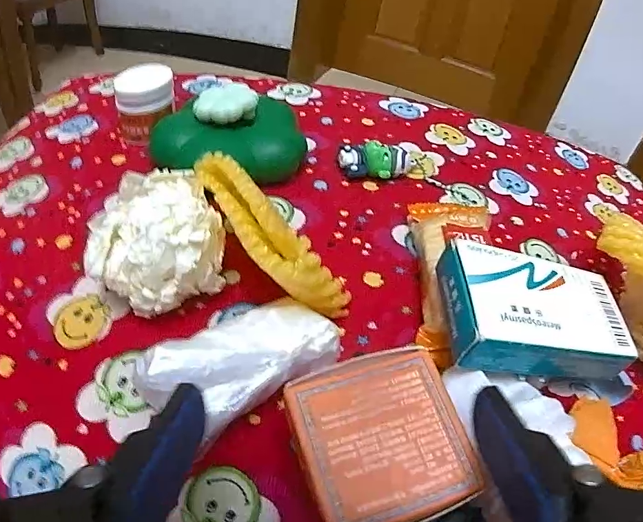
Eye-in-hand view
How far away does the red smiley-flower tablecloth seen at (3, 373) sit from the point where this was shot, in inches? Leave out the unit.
5.5
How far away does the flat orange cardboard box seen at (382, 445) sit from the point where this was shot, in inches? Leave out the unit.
4.1
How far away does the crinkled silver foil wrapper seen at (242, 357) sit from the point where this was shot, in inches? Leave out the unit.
5.4
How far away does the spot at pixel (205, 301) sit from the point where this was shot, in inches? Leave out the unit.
7.1
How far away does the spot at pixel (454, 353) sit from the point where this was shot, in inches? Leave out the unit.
5.7
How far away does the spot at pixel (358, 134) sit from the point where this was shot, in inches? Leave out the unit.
11.2
